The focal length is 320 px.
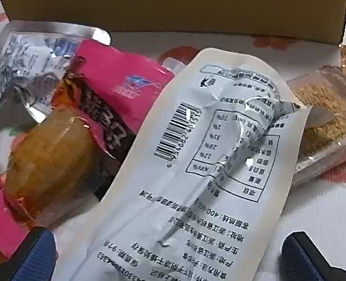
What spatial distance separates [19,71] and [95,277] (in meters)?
0.14

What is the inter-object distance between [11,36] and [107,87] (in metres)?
0.11

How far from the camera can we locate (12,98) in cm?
20.5

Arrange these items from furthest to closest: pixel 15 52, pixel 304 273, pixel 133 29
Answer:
pixel 133 29
pixel 15 52
pixel 304 273

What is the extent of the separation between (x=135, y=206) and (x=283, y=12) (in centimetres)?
17.6

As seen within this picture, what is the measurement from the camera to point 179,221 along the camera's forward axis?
0.333 feet

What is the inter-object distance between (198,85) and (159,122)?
2.3 cm

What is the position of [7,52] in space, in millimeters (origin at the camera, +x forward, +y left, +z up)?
(187, 108, 58)

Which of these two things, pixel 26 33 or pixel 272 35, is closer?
pixel 26 33

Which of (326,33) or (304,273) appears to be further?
(326,33)

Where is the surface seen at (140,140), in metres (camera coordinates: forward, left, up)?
(0.125, 0.012, 0.000)

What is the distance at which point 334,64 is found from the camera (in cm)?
19.8

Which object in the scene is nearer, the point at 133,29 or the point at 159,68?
the point at 159,68

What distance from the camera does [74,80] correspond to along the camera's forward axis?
0.517 ft

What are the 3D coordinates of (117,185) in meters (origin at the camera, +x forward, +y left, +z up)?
(0.117, 0.020, -0.017)

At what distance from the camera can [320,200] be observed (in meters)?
0.13

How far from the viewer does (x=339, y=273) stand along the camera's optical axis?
0.269ft

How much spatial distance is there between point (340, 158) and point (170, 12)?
0.551 ft

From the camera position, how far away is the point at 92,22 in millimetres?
261

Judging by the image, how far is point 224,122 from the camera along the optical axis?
118mm

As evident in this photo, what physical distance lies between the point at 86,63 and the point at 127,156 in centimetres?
6.4

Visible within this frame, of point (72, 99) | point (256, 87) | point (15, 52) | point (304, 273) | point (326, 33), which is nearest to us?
point (304, 273)

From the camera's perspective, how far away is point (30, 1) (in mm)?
256
